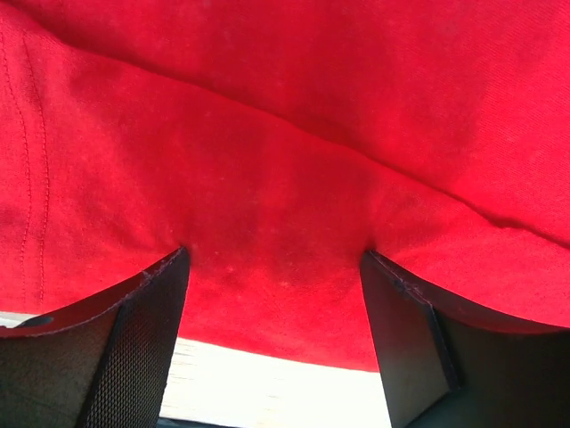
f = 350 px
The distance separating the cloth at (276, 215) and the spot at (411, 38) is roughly 3.0 in.
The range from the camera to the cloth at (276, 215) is 5.4 in.
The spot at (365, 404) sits 8.5 in from the camera.
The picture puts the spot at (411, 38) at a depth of 4.1 in.
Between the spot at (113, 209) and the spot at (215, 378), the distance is 4.7 in.
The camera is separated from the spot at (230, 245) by 5.7 in.
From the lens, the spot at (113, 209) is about 5.4 in away.
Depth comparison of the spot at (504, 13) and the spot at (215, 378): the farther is the spot at (215, 378).
